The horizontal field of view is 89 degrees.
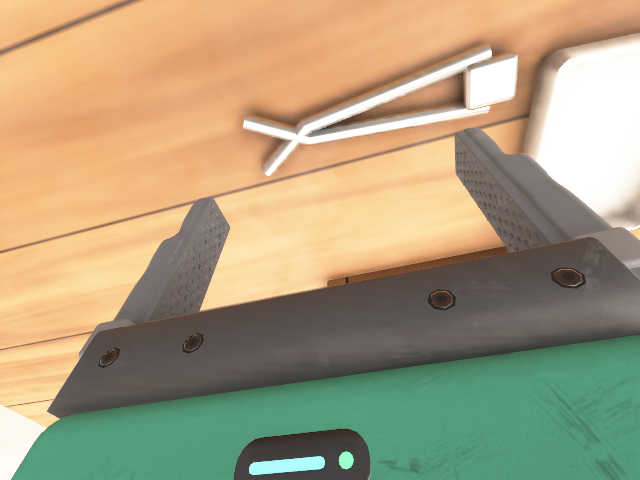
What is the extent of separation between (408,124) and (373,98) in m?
0.03

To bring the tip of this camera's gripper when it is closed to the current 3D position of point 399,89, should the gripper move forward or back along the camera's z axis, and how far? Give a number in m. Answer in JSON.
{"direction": "forward", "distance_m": 0.037}

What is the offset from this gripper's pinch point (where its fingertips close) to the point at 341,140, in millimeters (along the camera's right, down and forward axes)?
(9, -41, 66)

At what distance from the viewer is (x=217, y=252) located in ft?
0.48

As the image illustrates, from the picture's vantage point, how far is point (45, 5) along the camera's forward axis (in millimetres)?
171

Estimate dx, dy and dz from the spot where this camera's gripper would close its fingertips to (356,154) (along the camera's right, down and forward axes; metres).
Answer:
(0.020, -0.033, 0.072)

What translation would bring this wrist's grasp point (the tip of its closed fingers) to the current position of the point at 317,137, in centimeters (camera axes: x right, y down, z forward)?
(-0.7, -3.9, 5.5)

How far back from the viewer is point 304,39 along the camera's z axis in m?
0.18

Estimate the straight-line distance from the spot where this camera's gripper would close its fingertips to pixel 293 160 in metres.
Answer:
0.08

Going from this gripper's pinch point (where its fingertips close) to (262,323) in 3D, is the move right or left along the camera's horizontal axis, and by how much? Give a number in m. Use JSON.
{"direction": "left", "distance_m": 0.017}

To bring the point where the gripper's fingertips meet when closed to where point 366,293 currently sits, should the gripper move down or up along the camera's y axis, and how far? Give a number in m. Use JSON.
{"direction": "down", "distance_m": 0.036}

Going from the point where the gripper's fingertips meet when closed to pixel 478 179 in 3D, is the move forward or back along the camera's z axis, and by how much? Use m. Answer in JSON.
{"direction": "back", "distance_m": 0.033}

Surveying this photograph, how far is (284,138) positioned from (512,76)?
0.441 ft

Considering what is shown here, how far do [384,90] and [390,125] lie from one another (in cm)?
2.1

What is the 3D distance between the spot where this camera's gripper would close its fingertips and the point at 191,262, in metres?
0.07

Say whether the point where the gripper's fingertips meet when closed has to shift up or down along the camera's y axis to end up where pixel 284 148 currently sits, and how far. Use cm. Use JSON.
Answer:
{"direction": "up", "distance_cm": 3.4}

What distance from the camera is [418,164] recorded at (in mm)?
227

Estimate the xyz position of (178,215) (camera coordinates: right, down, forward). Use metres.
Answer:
(-0.112, -0.019, 0.256)

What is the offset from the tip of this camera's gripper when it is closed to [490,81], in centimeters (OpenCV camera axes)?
(9.0, -6.3, 3.0)

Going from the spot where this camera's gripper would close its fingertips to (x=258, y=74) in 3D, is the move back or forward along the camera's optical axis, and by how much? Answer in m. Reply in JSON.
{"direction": "forward", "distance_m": 0.041}
